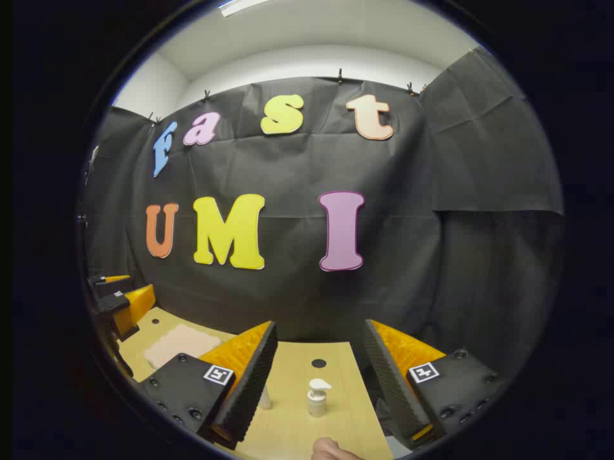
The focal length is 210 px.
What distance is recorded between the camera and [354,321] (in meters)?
0.781

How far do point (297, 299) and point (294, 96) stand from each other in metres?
1.097

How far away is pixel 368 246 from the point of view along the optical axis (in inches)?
31.27

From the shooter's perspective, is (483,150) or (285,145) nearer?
(483,150)

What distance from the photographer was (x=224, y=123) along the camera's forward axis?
34.81 inches

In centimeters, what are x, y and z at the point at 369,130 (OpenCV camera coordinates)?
(27.2, -52.1, 83.0)

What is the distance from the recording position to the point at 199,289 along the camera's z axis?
33.19 inches

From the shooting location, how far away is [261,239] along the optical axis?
81.6 centimetres

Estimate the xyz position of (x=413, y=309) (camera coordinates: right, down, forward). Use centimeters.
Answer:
(46.7, 38.6, 77.3)

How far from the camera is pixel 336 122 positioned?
2.767 feet

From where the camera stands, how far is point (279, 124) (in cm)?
87.1

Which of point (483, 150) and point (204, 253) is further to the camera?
point (204, 253)

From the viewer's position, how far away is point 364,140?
0.824 meters

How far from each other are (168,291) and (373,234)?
1.036 m

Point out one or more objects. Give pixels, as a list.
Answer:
- suitcase (174,345)
- table (294,428)
- small pump bottle (317,397)

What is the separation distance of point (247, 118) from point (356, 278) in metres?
0.982

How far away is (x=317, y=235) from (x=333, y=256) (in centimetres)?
10.9
